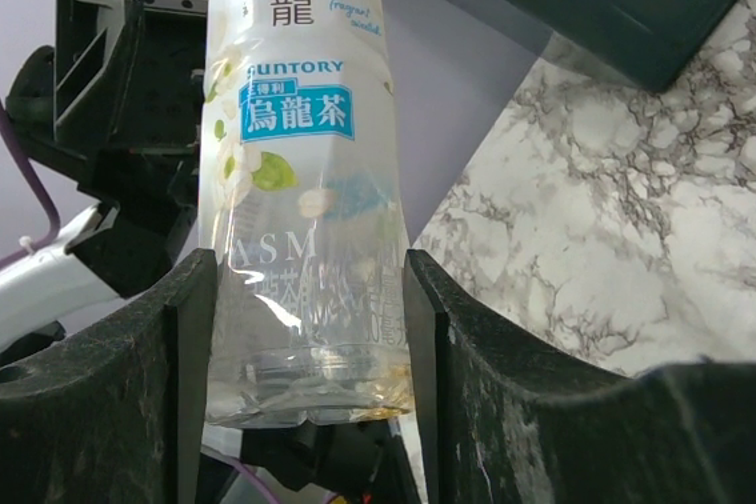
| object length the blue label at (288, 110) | 3 cm. |
